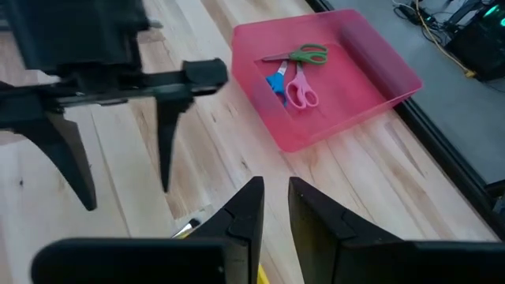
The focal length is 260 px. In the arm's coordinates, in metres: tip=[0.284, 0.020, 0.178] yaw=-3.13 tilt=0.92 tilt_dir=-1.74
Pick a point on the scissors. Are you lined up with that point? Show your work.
Scissors: at (299, 81)
Spot straight below the gripper: (220, 252)
Error right in the picture ≈ 0.107 m
Error up in the picture ≈ 0.254 m
Picture right, in the arm's axes = (cos(yaw), sin(yaw)) = (cos(-3.13), sin(-3.13)) = (-1.000, -0.012)
Picture up, in the arm's axes = (-sin(yaw), cos(yaw)) = (0.012, -1.000)
Move = error right × picture right + error up × picture up = 0.107 × (-1.000, -0.012) + 0.254 × (0.012, -1.000) = (-0.104, -0.255) m
Goal = tip + move = (0.284, 0.020) + (-0.104, -0.255) = (0.180, -0.235) m
Length of the move = √((-0.104)² + (-0.255)²) = 0.275 m
Lined up (within 0.02 m)? 0.275 ≥ 0.02, so no
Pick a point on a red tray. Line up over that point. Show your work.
Red tray: at (331, 110)
Spot straight below the gripper: (220, 252)
Error right in the picture ≈ 0.165 m
Error up in the picture ≈ 0.217 m
Picture right, in the arm's axes = (cos(yaw), sin(yaw)) = (cos(-3.13), sin(-3.13)) = (-1.000, -0.012)
Picture up, in the arm's axes = (-sin(yaw), cos(yaw)) = (0.012, -1.000)
Move = error right × picture right + error up × picture up = 0.165 × (-1.000, -0.012) + 0.217 × (0.012, -1.000) = (-0.162, -0.219) m
Goal = tip + move = (0.284, 0.020) + (-0.162, -0.219) = (0.122, -0.199) m
Length of the move = √((-0.162)² + (-0.219)²) = 0.272 m
Lined up already (within 0.02 m)? 0.272 ≥ 0.02, so no
